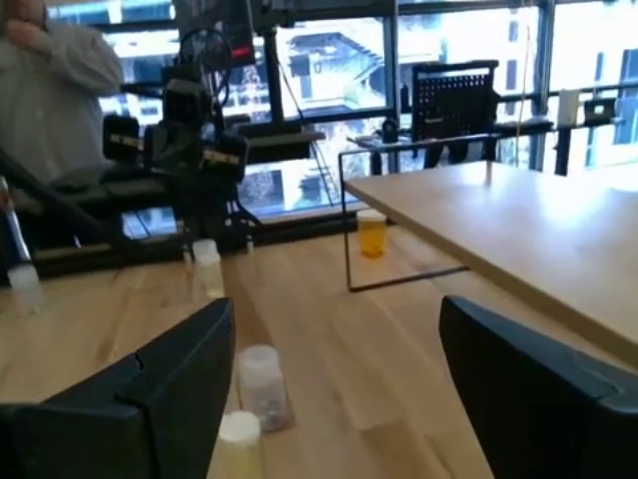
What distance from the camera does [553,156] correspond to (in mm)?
3195

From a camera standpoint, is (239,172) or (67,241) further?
(67,241)

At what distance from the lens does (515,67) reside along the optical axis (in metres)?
3.598

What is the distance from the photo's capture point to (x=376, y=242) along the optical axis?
0.671 metres

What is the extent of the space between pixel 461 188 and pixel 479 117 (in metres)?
2.216

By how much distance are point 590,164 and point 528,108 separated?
725mm

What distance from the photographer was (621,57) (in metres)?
3.765

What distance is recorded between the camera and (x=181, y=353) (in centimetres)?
7.3

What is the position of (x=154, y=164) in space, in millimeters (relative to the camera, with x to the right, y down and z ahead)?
(-220, -100, 569)

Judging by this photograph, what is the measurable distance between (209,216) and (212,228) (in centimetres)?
2.1

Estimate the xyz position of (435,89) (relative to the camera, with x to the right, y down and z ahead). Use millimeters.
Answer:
(615, -796, 2318)

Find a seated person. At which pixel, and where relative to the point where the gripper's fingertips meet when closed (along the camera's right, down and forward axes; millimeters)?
(43, 80), offset (-742, -442, 1004)

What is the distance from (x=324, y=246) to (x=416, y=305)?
0.245 metres

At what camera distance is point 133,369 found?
67 millimetres

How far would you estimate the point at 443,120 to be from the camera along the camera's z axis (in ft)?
7.808

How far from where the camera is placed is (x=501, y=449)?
81 millimetres

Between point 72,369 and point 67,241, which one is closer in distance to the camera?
point 72,369

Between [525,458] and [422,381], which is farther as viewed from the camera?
[422,381]
